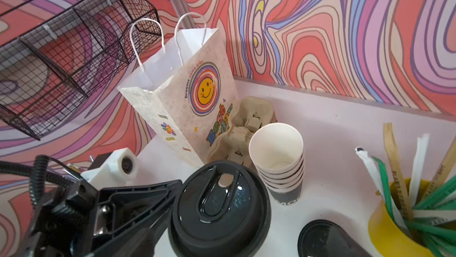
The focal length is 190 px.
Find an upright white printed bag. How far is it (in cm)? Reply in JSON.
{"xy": [182, 90], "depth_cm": 38.8}
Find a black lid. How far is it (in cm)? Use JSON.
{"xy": [221, 217], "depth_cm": 15.1}
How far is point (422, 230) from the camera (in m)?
0.252
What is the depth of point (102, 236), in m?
0.153
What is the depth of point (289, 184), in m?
0.348
